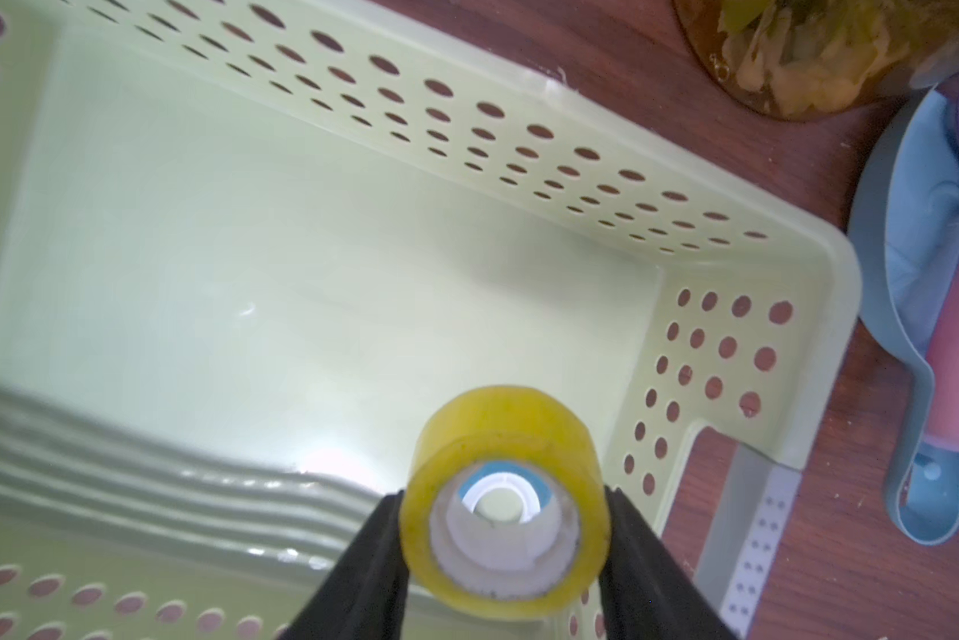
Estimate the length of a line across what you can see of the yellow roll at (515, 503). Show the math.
Real size ~ 4.5 cm
Edge pixels: (402, 503), (606, 503)
Size in the image = 606 - 402 = 204 px
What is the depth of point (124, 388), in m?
0.164
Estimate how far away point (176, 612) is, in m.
0.150
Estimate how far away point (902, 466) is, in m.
0.191
